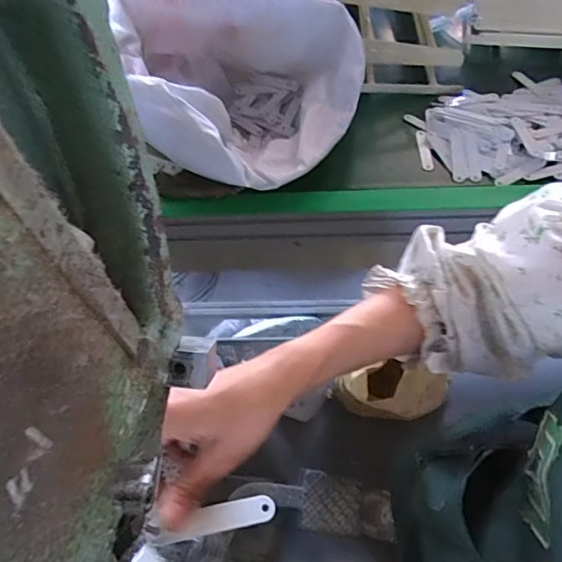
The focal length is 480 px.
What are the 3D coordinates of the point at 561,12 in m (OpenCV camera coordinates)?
(0.481, -0.461, 0.815)

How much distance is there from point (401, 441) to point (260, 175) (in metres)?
0.950

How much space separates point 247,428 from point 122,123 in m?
0.208

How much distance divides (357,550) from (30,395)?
1.235 m

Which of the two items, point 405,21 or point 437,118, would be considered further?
point 405,21

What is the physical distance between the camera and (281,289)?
148.1cm

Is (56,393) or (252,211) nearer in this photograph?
(56,393)

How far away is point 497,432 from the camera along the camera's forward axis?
445mm

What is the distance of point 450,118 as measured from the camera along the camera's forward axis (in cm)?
77.7

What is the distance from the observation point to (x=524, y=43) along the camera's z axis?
0.883 m

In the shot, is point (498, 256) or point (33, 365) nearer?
point (33, 365)

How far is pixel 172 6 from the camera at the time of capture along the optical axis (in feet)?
2.221

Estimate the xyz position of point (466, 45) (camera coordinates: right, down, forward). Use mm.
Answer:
(357, -454, 918)

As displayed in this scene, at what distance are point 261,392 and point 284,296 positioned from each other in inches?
46.03

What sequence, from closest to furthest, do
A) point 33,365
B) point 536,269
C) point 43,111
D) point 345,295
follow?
1. point 33,365
2. point 43,111
3. point 536,269
4. point 345,295

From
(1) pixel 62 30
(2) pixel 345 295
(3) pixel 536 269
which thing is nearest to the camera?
(1) pixel 62 30

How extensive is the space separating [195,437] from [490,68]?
92.2 cm

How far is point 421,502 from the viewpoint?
1.653ft

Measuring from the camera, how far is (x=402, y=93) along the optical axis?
33.51 inches

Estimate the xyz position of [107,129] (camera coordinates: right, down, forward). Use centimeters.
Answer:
(-6.2, -5.4, 17.2)

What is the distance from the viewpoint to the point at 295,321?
142.0cm

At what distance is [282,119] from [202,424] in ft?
2.080

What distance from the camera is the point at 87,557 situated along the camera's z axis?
0.147m
